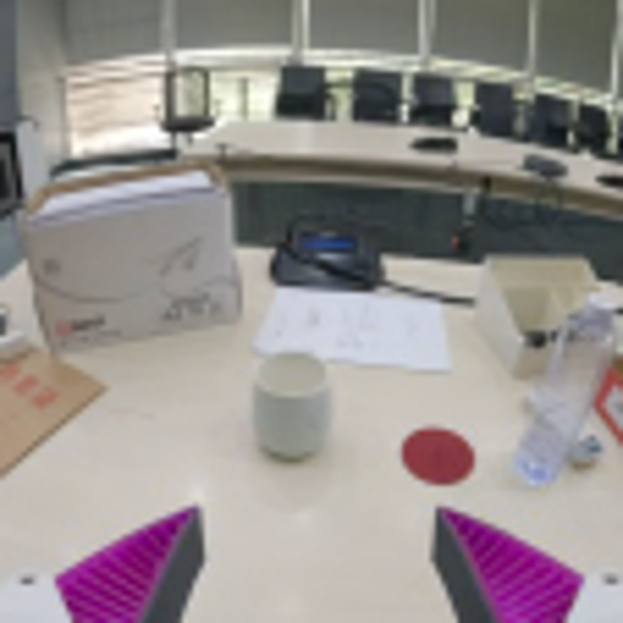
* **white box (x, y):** (135,256)
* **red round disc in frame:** Yes
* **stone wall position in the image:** No stone wall visible
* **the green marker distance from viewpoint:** No green marker visible
